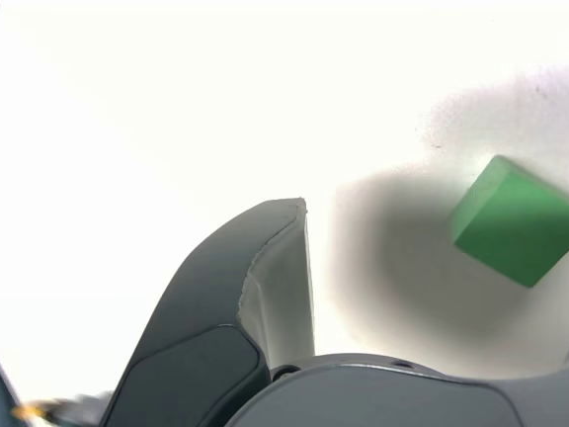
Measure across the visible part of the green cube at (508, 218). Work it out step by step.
Physical span ≈ 5.1 cm
Endpoints: (469, 190), (561, 257)
Apparent span = √((561 − 469)² + (257 − 190)²) = 114 px
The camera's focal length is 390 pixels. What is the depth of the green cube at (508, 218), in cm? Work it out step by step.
Distance from the camera = focal length × physical span ÷ apparent span = 390 × 5.1 ÷ 114 = 17.4 cm
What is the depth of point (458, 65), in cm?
18.0
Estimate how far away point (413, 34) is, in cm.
18.1
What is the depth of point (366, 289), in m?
0.241
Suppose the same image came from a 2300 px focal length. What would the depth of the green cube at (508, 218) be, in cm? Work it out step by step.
Distance from the camera = focal length × physical span ÷ apparent span = 2300 × 5.1 ÷ 114 = 102.9 cm
